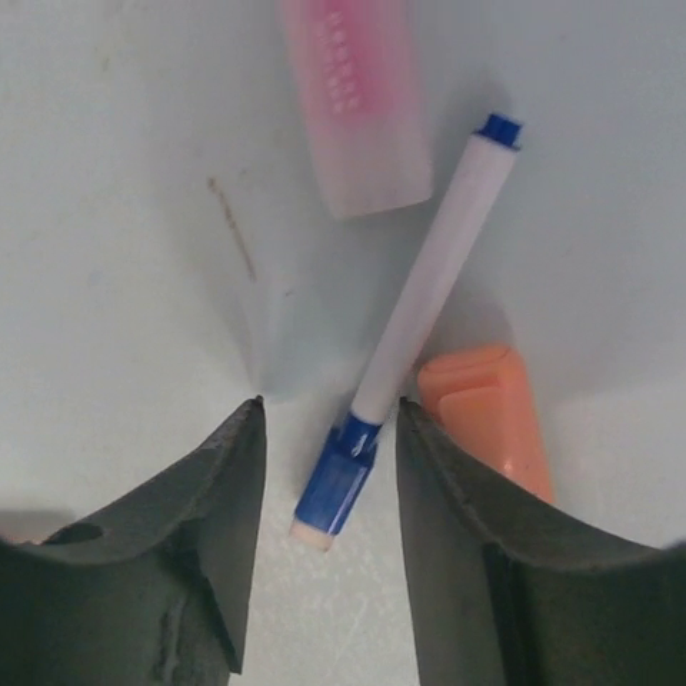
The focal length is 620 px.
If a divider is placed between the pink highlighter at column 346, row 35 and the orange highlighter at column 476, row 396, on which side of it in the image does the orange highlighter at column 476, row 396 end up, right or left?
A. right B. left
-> A. right
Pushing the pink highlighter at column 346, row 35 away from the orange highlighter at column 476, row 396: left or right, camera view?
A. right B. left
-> B. left
